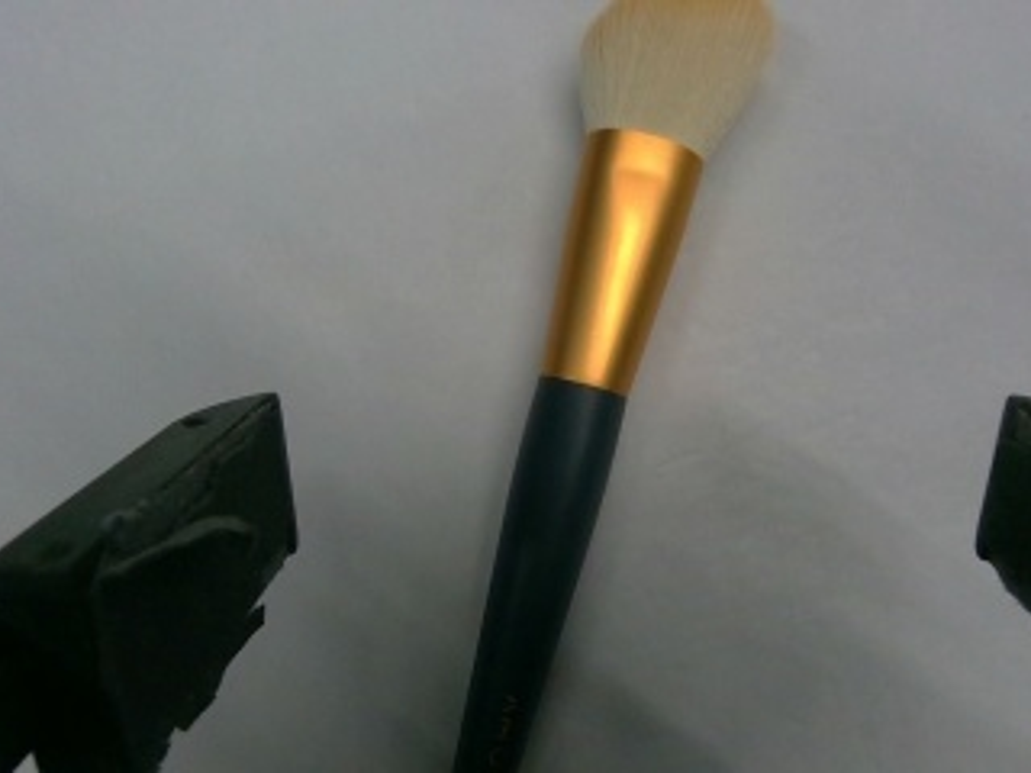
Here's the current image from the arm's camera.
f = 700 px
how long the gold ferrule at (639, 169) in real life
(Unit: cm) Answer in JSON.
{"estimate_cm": 4.7}
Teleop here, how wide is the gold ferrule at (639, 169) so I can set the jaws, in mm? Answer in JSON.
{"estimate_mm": 20}
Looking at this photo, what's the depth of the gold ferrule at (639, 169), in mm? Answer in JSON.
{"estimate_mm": 127}
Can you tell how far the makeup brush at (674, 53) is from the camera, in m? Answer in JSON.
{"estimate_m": 0.133}
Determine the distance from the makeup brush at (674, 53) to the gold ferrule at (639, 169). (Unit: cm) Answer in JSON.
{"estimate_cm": 2.6}
